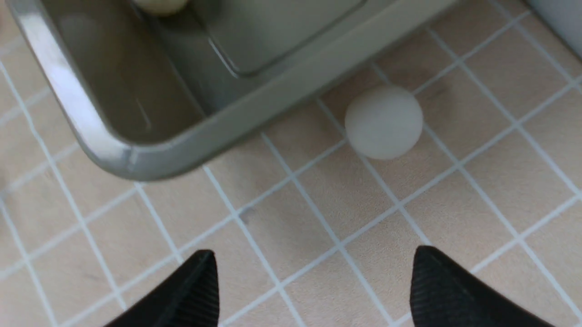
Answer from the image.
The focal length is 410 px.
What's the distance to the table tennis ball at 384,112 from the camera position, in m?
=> 0.199 metres
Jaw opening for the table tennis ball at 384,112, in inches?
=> 1.5 inches
